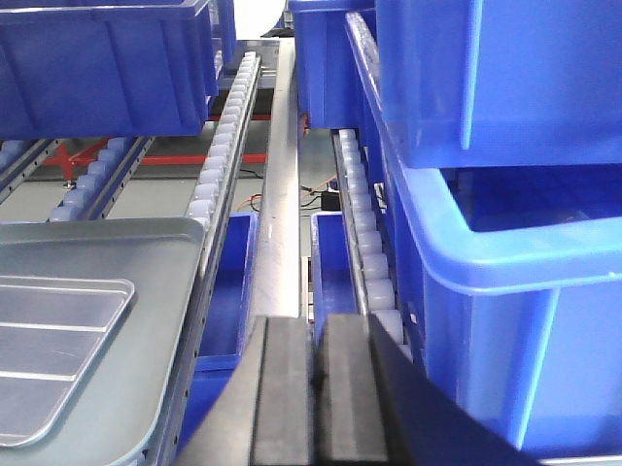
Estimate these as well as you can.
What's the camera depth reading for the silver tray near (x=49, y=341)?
35.6 centimetres

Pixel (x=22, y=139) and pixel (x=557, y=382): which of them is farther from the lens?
pixel (x=22, y=139)

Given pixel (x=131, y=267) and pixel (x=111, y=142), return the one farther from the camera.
pixel (x=111, y=142)

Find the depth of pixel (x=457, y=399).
25.9 centimetres

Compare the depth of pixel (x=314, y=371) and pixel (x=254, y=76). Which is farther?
pixel (x=254, y=76)

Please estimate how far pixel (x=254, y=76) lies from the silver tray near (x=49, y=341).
72.6 centimetres

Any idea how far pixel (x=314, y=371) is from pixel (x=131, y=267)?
37.0 centimetres

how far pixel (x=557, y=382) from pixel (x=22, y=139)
71.3 centimetres

